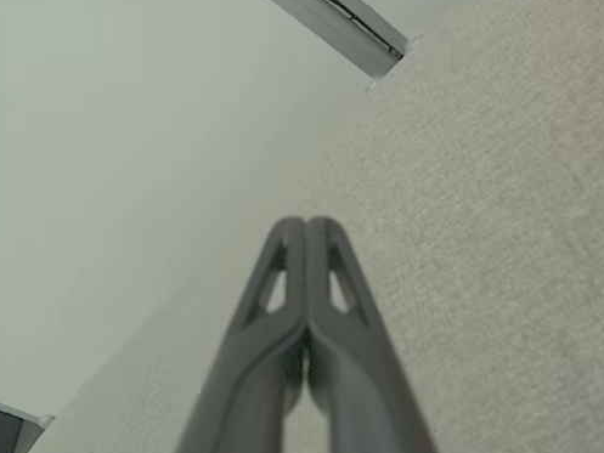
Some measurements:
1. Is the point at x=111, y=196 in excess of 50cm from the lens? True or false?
True
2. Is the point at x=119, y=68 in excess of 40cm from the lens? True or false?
True
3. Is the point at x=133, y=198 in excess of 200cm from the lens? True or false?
False
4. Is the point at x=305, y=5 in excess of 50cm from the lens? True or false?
True
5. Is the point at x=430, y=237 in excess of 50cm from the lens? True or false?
False
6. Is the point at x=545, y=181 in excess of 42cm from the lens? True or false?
False
